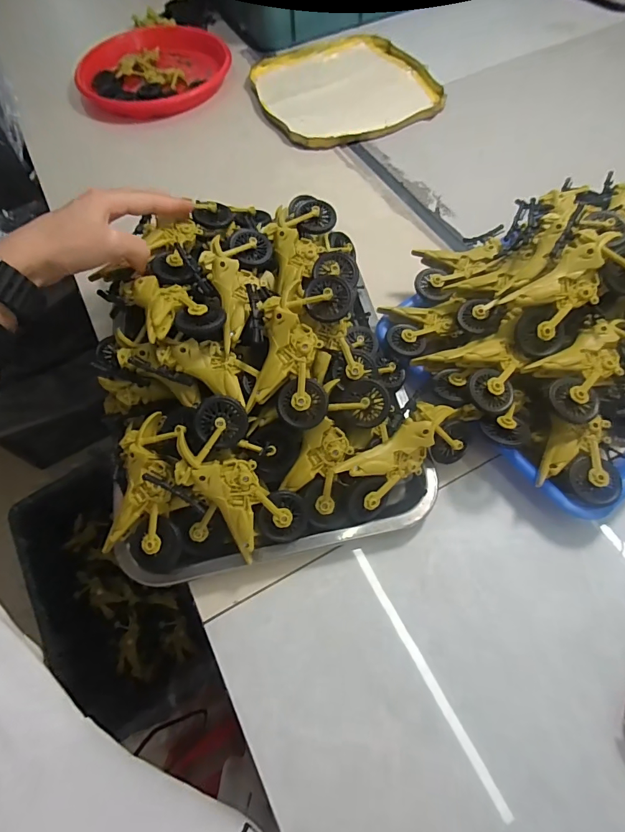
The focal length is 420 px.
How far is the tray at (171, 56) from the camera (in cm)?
69.0
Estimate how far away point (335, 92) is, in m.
0.655
